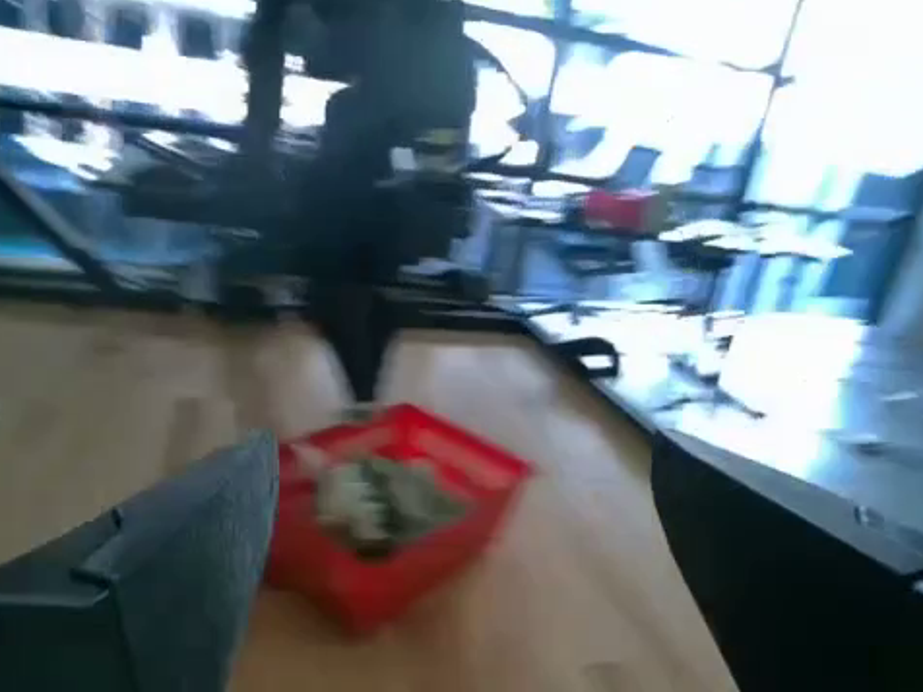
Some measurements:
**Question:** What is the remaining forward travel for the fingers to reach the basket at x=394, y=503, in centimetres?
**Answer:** 20.3 centimetres.

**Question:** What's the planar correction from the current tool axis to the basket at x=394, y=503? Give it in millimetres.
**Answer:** The gripper should go 23 millimetres left and 150 millimetres down.

